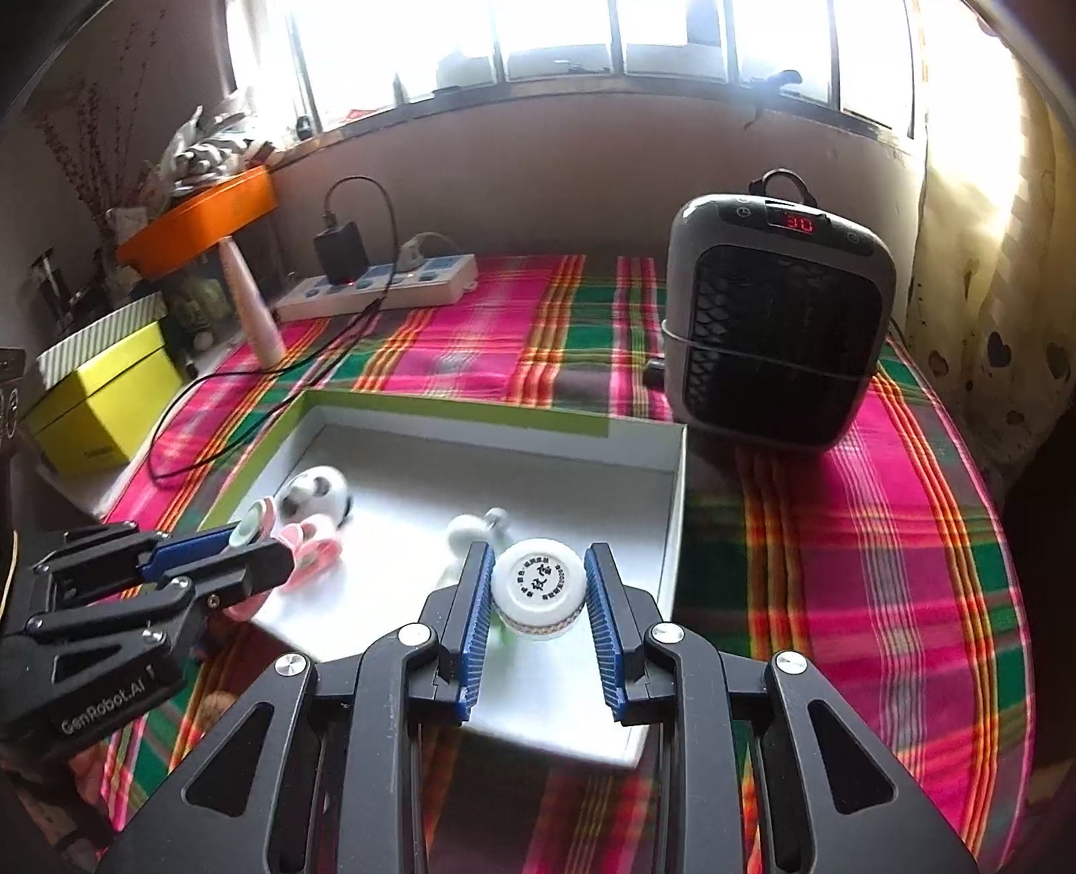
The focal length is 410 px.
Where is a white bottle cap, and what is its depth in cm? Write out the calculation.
Location: (539, 581)
Edges: (539, 538), (539, 637)
Size in pixels = 637 - 538 = 99 px
Actual size ≈ 2.7 cm
Depth = focal length × actual size / size in pixels = 410 × 2.7 / 99 = 11.2 cm
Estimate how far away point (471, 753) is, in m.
0.129
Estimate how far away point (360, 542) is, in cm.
20.2
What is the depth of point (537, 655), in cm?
15.6
